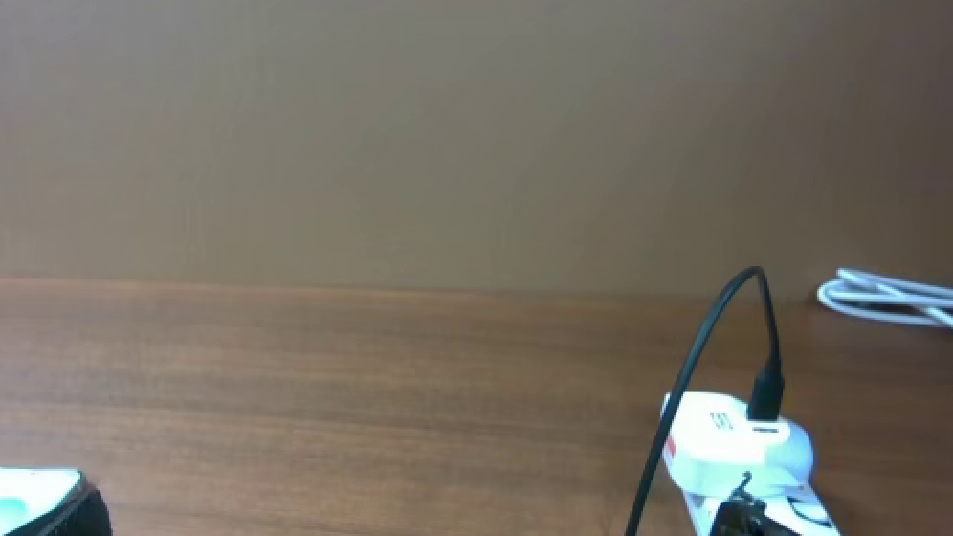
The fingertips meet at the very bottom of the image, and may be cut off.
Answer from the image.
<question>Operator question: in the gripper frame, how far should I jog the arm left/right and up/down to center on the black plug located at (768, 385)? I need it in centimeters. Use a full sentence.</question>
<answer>To line the gripper up with the black plug located at (768, 385) in its own frame, it should move 18.9cm right and 10.5cm down.</answer>
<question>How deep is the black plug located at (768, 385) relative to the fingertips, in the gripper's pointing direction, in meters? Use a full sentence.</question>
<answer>Counting only the direction the gripper points, the black plug located at (768, 385) is ahead of the jaw tips by 0.210m.</answer>
